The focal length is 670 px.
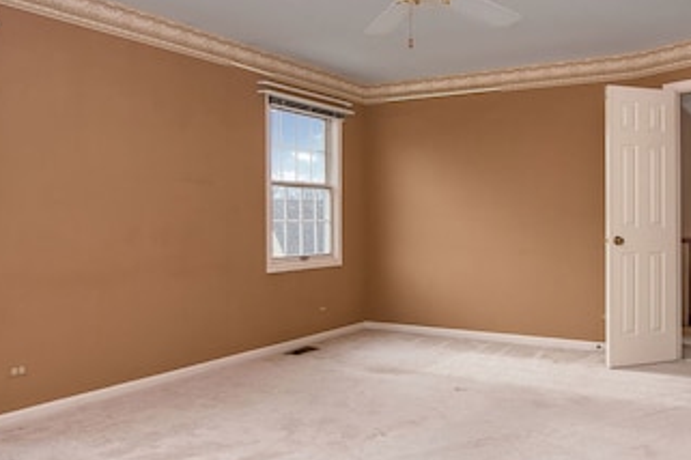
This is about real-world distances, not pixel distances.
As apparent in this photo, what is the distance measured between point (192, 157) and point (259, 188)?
0.74 m

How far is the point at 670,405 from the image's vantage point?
396cm

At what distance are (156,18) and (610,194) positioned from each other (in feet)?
11.6

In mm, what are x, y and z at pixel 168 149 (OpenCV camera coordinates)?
(-1234, -579, 4904)

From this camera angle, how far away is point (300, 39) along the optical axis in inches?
203

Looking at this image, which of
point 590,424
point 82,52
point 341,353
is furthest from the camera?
point 341,353

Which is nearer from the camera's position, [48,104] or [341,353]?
[48,104]

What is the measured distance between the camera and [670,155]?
510 centimetres

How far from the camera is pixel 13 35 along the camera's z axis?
3.98m

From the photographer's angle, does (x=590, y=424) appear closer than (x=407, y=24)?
Yes

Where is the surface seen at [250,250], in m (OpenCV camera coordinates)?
(-0.75, 0.16, 5.59)

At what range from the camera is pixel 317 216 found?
6445mm

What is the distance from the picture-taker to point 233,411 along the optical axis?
4090mm

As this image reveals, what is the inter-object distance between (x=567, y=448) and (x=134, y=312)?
2.92m

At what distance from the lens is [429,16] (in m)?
4.47

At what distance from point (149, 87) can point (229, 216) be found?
1169mm

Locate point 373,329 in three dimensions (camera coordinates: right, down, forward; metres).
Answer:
(0.31, 1.01, 6.77)

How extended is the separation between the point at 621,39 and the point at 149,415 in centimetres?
423

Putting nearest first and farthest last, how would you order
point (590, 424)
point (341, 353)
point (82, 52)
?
point (590, 424)
point (82, 52)
point (341, 353)

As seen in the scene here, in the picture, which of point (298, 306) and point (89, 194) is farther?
point (298, 306)

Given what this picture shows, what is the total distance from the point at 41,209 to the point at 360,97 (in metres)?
3.52

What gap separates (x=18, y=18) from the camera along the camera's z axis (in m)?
4.00

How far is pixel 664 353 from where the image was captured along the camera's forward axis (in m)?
5.13
